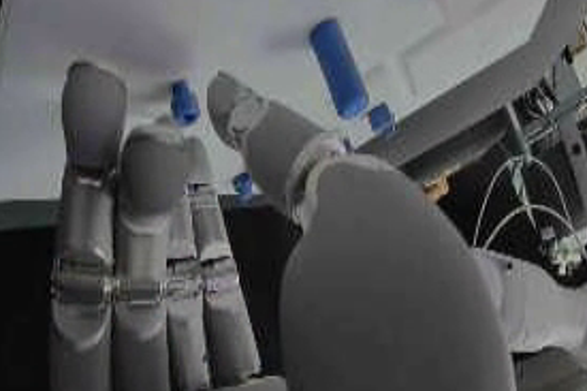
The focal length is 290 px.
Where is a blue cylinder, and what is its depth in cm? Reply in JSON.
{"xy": [342, 75], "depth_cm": 11.9}
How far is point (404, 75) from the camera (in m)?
0.225
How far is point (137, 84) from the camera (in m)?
0.124
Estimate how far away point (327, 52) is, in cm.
12.3
